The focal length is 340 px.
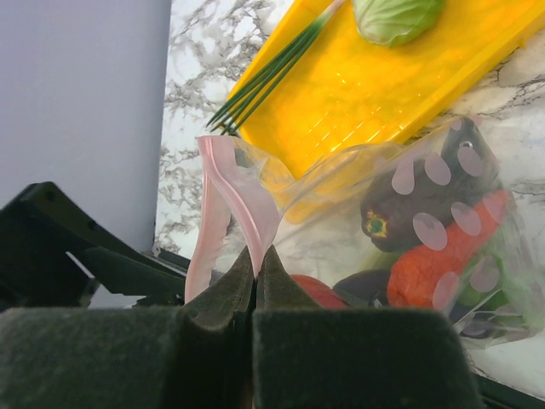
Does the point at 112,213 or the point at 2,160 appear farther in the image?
the point at 112,213

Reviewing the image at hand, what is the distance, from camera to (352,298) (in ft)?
0.74

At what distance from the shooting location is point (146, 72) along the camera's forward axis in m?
0.81

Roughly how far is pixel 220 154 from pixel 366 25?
0.32m

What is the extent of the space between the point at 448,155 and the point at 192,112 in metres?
0.57

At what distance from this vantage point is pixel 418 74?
39.3 cm

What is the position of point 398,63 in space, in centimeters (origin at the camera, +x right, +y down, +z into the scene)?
(15.3, -17.6, 40.9)

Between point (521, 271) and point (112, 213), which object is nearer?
point (521, 271)

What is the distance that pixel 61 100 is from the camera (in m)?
0.69

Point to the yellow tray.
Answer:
[383,94]

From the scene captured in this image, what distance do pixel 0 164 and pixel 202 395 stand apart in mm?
778

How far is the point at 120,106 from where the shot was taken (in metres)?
0.77

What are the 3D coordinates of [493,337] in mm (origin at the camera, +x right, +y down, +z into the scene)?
(218, 131, 330)

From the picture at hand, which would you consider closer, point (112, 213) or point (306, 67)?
point (306, 67)

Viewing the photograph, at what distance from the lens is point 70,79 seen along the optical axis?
693 mm

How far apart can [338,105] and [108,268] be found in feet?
1.19

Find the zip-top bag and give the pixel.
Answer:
(358,183)

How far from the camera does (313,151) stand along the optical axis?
0.49 meters

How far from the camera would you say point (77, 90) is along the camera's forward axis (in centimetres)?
70.4
